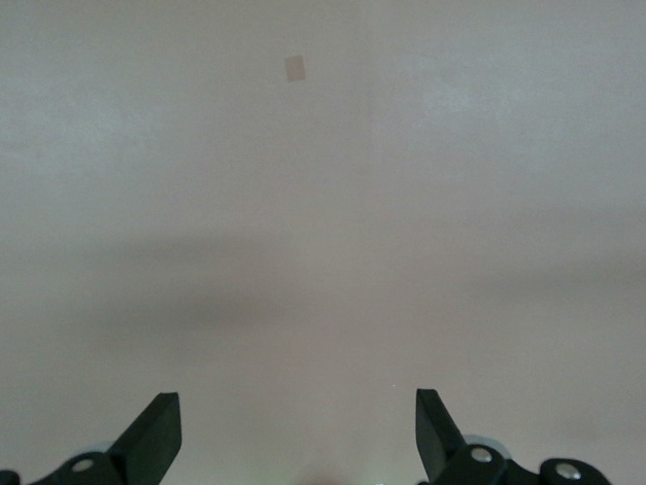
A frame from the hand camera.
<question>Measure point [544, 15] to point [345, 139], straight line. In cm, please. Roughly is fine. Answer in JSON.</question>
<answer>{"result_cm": 28}</answer>
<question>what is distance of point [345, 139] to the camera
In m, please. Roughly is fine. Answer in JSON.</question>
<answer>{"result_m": 0.52}</answer>
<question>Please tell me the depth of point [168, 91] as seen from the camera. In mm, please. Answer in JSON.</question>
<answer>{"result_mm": 511}</answer>
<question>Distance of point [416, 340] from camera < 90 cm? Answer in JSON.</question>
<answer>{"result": true}</answer>
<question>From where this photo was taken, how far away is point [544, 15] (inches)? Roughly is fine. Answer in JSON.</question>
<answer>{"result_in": 19}</answer>
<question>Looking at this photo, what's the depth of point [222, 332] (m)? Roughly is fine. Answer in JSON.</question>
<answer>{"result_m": 0.59}</answer>
